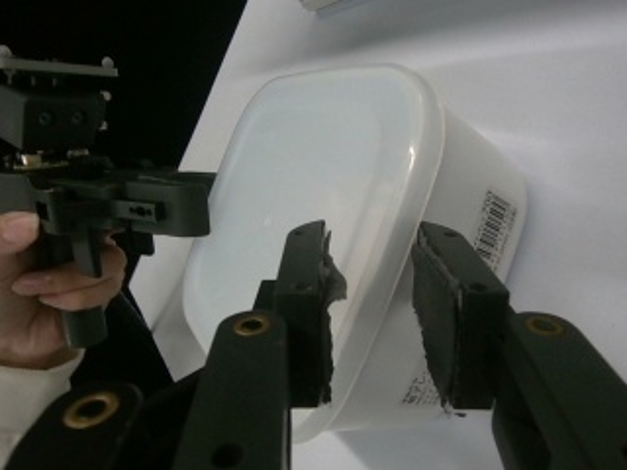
Input: The point at <179, 369> — depth?
Output: about 0.333 meters
Input: The point at <240, 279> is how far from the camera?
Output: about 0.152 meters
Input: I'd like the distance from the camera to the point at <279, 188>.
Output: about 0.150 meters
Input: How much further away from here is the point at <6, 91> than the point at <388, 312>?
Output: about 0.130 meters
Input: Could you check which is nearer to the camera, the point at <365, 179> or the point at <385, 451>?
Output: the point at <365, 179>
Input: Please give distance of the point at <279, 188> from the point at <388, 312>.
Output: about 0.069 meters
